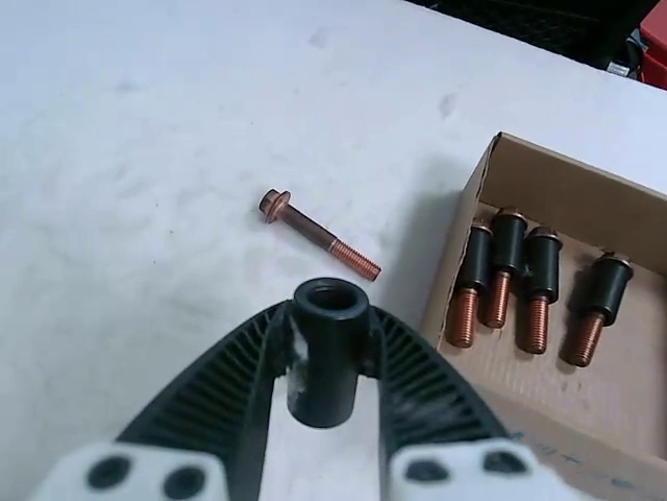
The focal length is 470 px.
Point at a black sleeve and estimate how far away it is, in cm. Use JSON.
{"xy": [325, 381], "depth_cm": 12.1}
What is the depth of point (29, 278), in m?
0.23
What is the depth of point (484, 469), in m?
0.08
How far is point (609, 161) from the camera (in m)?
0.35
